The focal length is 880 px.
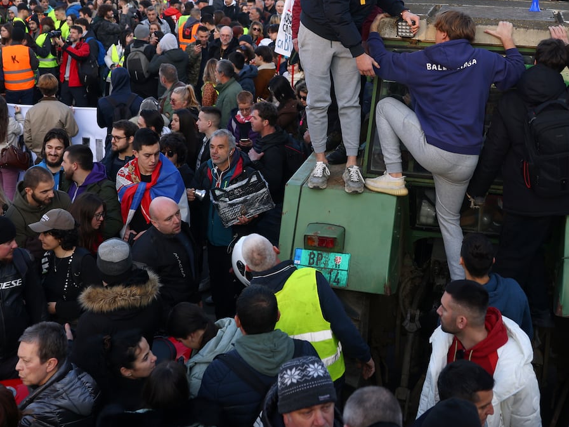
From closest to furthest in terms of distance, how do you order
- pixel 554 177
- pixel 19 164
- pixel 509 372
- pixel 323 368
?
pixel 323 368 → pixel 509 372 → pixel 554 177 → pixel 19 164

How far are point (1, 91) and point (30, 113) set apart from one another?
144 inches

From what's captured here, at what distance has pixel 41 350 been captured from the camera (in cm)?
425

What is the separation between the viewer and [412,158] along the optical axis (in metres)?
5.71

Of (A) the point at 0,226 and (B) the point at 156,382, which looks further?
(A) the point at 0,226

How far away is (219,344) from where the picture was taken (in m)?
4.52

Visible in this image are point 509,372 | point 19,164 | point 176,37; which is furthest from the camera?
point 176,37

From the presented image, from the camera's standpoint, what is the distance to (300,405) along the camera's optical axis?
3.33 metres

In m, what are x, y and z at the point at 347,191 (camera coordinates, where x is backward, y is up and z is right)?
(-5.41, 0.14, 0.39)

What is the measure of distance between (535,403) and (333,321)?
111 cm

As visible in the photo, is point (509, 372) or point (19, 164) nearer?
point (509, 372)

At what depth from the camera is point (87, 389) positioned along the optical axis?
434 centimetres

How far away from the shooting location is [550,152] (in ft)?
16.2

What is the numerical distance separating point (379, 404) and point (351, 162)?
268cm

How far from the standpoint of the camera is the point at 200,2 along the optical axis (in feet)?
60.9

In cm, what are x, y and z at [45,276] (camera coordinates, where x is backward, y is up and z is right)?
(-579, -42, -159)

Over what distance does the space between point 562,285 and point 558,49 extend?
52.1 inches

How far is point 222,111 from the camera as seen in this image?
918 cm

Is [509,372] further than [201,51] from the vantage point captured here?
No

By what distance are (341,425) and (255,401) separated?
40cm

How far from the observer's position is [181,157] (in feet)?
24.2

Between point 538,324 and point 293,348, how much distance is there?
1.99 m

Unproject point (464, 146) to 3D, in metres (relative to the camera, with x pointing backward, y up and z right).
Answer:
(-5.15, 0.39, 1.04)
